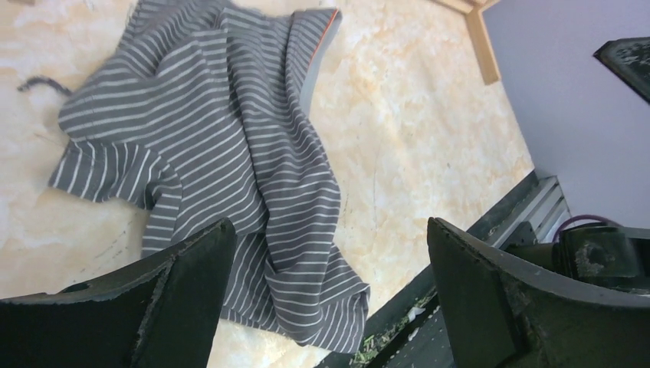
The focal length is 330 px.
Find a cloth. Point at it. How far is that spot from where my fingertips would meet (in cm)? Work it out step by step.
Where the fingertips would meet: at (330, 227), depth ≈ 14.9 cm
Cloth: at (195, 145), depth ≈ 20.4 cm
Forward = object depth - fingertip depth = 20.4 - 14.9 = 5.5 cm
Right of the fingertips ≈ -8.4 cm
Down from the fingertips ≈ -4.3 cm
Distance = sqrt(forward^2 + right^2 + down^2) = sqrt(5.5^2 + (-8.4)^2 + (-4.3)^2) = 10.9 cm
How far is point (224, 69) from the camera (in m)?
0.24
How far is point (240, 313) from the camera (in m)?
0.21
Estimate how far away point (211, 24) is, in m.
0.25
